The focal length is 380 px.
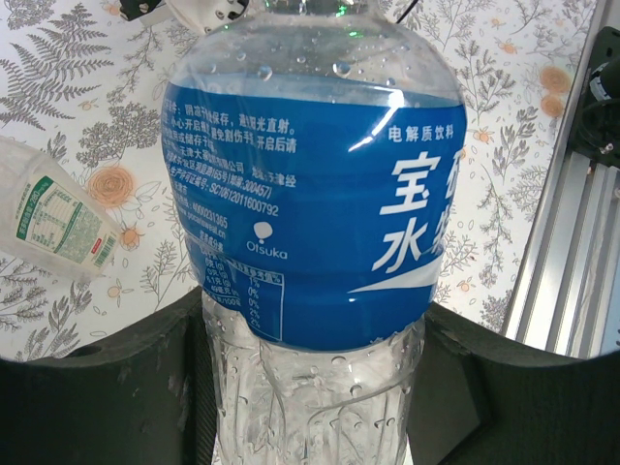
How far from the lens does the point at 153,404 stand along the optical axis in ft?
0.244

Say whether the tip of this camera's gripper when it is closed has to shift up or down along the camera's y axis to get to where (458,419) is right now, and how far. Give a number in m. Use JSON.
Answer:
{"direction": "down", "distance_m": 0.017}

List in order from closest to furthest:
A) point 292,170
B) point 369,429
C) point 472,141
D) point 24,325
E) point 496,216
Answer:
point 292,170, point 369,429, point 24,325, point 496,216, point 472,141

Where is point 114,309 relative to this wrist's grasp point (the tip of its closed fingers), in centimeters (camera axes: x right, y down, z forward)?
(-16.0, 4.5, 16.4)

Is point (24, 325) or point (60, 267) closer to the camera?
point (60, 267)

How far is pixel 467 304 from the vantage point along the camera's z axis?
349 mm

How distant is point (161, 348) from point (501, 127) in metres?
0.443

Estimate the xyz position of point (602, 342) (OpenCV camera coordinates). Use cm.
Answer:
(27.8, 10.3, 35.3)

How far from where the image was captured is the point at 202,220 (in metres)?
0.073

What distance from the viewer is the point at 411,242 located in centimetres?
7.1

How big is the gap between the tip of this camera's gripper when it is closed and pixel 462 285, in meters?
0.253

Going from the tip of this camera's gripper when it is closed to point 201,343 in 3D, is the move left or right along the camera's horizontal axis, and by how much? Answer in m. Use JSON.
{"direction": "left", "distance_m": 0.030}

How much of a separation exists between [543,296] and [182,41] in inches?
17.82

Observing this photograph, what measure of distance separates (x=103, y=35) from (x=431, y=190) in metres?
0.453

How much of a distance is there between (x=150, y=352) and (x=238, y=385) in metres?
0.029

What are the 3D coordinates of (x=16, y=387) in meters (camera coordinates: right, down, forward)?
(-0.035, 0.019, 0.045)

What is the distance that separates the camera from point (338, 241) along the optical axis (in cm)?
6.5

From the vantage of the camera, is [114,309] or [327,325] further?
[114,309]

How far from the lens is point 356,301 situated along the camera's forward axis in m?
0.072

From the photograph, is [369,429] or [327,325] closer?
[327,325]

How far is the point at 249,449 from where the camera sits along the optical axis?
0.103 m

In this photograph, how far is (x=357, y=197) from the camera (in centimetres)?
6.2

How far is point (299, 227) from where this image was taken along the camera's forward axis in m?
0.064

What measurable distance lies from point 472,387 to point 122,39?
463 mm

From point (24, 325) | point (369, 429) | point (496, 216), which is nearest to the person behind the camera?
point (369, 429)

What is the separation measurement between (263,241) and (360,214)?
17 millimetres

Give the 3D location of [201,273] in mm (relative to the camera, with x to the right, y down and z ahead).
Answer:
(-23, 9, 82)
